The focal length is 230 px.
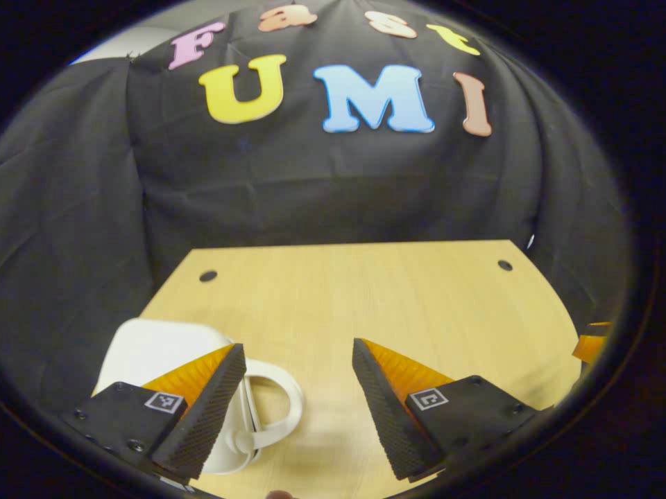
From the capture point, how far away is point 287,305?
1.573 ft

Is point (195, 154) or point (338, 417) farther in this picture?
point (195, 154)

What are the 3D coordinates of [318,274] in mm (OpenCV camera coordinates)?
(-38, 75, 574)

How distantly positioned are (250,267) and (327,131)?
0.562 meters

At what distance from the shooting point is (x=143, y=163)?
713 mm

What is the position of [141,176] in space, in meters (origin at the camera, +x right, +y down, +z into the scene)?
(-0.931, -0.437, 0.744)

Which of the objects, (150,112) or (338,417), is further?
(150,112)

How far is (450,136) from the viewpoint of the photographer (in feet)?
1.939

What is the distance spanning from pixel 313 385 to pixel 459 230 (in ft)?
2.398

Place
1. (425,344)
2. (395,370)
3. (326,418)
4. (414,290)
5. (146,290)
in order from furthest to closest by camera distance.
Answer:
(146,290), (414,290), (425,344), (326,418), (395,370)

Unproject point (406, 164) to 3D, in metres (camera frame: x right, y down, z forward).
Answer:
(0.257, -0.318, 0.667)

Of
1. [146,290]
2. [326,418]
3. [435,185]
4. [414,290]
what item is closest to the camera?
[326,418]

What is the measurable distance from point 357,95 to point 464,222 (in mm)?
617

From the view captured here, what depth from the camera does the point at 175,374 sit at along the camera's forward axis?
0.246 ft

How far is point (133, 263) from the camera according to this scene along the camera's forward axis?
83.8 cm

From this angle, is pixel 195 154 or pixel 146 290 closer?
pixel 195 154

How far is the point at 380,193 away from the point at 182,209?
830 millimetres

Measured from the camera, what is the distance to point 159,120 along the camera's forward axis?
619 millimetres

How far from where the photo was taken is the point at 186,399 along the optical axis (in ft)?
0.190

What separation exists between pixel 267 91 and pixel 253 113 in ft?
0.372

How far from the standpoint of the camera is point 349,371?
328 mm

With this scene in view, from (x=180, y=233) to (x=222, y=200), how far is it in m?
0.332

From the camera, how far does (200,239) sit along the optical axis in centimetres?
85.8
